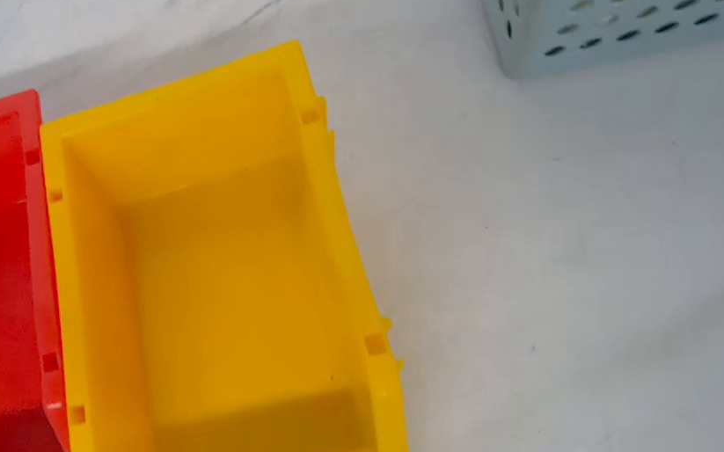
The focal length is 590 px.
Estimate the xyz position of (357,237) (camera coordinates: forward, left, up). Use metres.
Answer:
(0.310, 0.005, -0.006)

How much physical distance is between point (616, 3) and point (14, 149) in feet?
0.904

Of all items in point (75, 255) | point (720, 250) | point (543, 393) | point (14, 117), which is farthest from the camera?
point (720, 250)

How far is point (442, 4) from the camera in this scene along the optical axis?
355 millimetres

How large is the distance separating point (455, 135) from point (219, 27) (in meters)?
0.147

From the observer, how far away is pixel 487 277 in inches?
12.05

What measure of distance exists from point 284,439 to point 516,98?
0.641ft

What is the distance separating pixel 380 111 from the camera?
13.17 inches

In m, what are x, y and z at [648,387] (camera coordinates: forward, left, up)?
(0.292, -0.113, -0.065)

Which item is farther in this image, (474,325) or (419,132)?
(419,132)

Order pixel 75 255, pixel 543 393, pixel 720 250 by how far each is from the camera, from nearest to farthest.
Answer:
pixel 75 255
pixel 543 393
pixel 720 250

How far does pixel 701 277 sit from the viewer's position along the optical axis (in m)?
0.309

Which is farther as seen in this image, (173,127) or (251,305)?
(251,305)

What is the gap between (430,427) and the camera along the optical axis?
0.925 feet

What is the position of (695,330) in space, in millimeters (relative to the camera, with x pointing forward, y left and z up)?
(301, -132, -43)

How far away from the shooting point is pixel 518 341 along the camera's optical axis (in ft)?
0.973

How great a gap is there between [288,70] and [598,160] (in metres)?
0.158

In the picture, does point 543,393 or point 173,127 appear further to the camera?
point 543,393

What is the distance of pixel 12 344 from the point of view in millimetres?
283

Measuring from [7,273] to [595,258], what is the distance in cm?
29.8

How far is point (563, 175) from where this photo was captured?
32.4 cm

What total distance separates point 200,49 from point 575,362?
0.807ft

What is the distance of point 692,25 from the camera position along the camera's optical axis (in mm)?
325
